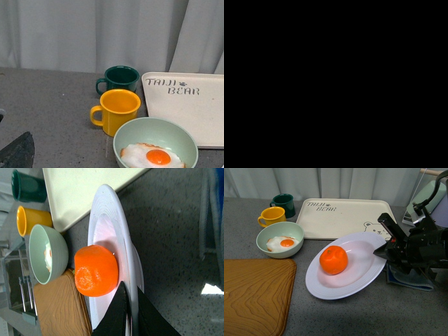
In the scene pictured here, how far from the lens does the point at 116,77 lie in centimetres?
58.6

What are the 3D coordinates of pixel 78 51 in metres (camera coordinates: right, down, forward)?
(-0.087, -0.083, 0.672)

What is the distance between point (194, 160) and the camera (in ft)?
1.258

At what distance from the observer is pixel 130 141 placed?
0.446 meters

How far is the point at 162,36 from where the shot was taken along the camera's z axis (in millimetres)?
636

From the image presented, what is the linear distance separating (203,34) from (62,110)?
381 millimetres

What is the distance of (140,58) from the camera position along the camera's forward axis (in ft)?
2.215

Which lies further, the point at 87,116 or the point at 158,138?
the point at 87,116

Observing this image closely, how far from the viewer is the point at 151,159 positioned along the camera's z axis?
411 mm

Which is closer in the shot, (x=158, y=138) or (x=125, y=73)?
(x=158, y=138)

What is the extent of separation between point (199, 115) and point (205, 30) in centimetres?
20.8

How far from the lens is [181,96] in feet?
2.047

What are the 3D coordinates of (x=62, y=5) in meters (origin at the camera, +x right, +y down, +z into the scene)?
(-0.117, -0.183, 0.610)

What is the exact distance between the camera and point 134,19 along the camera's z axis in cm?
62.2

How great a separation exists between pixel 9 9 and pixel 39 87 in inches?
7.97

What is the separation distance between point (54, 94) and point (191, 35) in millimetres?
360

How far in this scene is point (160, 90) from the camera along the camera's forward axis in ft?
2.102

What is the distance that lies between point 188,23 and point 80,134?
0.359m

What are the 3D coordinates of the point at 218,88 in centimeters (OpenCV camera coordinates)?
(27.6, 1.2, 66.4)

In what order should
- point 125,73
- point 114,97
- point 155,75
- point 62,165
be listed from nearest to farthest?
1. point 62,165
2. point 114,97
3. point 125,73
4. point 155,75

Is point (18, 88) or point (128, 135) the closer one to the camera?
point (128, 135)

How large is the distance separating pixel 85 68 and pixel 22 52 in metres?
0.171

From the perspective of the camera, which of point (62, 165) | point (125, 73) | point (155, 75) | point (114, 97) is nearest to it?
point (62, 165)
